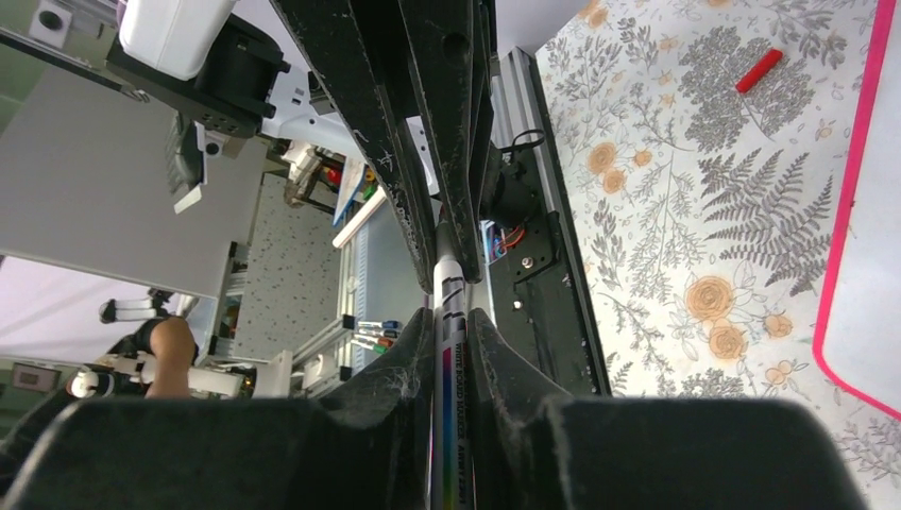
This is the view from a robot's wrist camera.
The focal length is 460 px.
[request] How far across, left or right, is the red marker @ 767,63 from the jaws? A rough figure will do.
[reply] I'd say 28 centimetres to the right.
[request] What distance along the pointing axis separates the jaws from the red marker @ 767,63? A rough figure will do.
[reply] Roughly 32 centimetres ahead of the tips.
